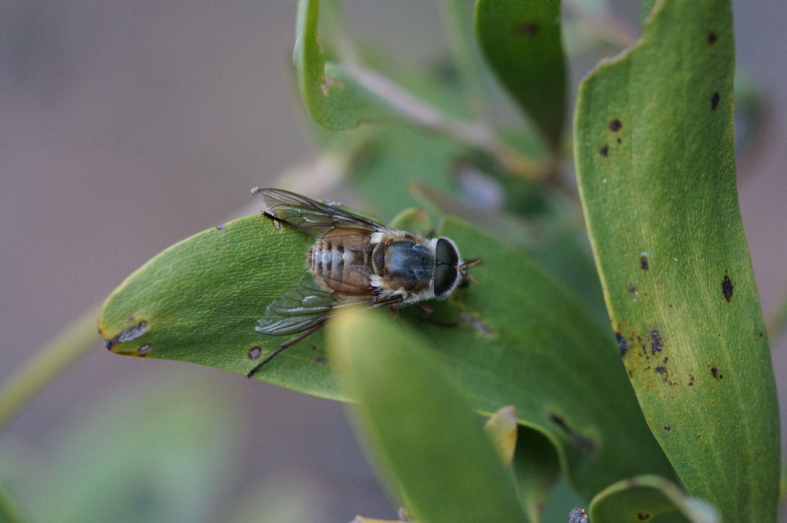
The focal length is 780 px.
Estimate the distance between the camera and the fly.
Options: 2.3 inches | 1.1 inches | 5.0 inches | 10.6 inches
2.3 inches
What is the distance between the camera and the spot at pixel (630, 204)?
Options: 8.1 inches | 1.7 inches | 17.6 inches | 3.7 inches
1.7 inches
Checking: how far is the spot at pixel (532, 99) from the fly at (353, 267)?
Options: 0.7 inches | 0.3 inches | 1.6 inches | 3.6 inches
0.7 inches
